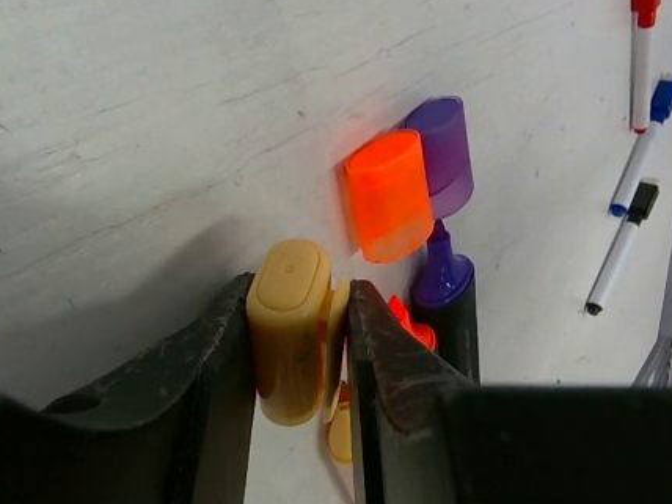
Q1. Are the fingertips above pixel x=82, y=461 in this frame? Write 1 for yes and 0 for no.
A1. 1

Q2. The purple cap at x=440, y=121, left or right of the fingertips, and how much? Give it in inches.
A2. Right by 1.5 in

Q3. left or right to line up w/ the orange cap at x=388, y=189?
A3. Right

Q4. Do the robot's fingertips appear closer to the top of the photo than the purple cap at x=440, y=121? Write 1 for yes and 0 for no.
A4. 0

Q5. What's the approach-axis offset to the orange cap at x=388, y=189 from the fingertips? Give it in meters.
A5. 0.033 m

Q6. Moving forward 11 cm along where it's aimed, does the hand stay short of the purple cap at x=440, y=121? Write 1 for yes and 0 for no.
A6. 0

